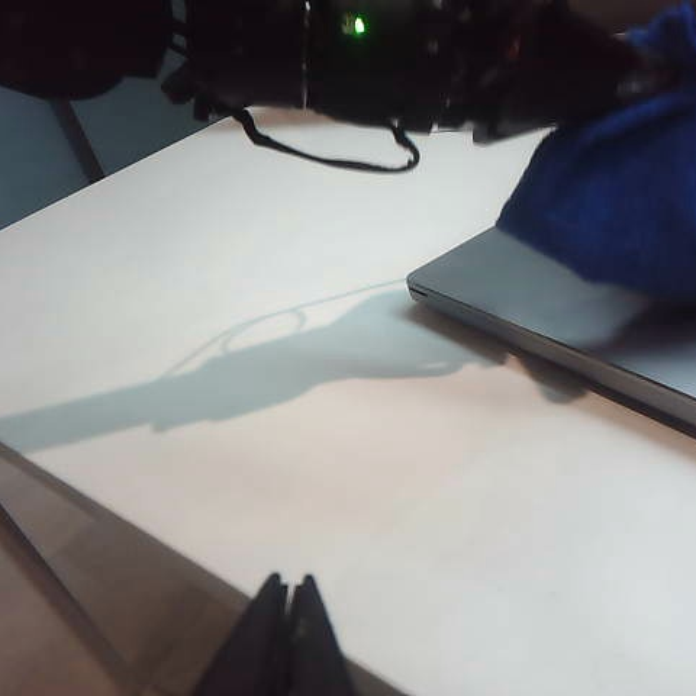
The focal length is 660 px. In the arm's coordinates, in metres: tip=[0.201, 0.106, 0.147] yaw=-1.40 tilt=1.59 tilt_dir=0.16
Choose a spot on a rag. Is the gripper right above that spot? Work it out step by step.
Rag: pixel (674, 167)
Going straight down, the gripper lands: below the picture
Gap right in the picture ≈ 0.135 m
Gap up in the picture ≈ 0.209 m
Picture right, in the arm's axes = (cos(yaw), sin(yaw)) = (cos(-1.40), sin(-1.40)) = (0.170, -0.985)
Picture up, in the arm's axes = (-sin(yaw), cos(yaw)) = (0.985, 0.170)
Move = gap right · picture right + gap up · picture up = 0.135 · (0.170, -0.985) + 0.209 · (0.985, 0.170) = (0.229, -0.097) m
Goal = tip + move = (0.201, 0.106) + (0.229, -0.097) = (0.430, 0.009) m
Distance to move = √(0.229² + (-0.097)²) = 0.249 m
Lined up (within 0.02 m)? 0.249 ≥ 0.02, so no
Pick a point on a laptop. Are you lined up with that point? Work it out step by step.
Laptop: pixel (695, 357)
Going straight down, the gripper lands: below the picture
Gap right in the picture ≈ 0.136 m
Gap up in the picture ≈ 0.190 m
Picture right, in the arm's axes = (cos(yaw), sin(yaw)) = (cos(-1.40), sin(-1.40)) = (0.170, -0.985)
Picture up, in the arm's axes = (-sin(yaw), cos(yaw)) = (0.985, 0.170)
Move = gap right · picture right + gap up · picture up = 0.136 · (0.170, -0.985) + 0.190 · (0.985, 0.170) = (0.210, -0.102) m
Goal = tip + move = (0.201, 0.106) + (0.210, -0.102) = (0.411, 0.004) m
Distance to move = √(0.210² + (-0.102)²) = 0.233 m
Lined up (within 0.02 m)? 0.233 ≥ 0.02, so no
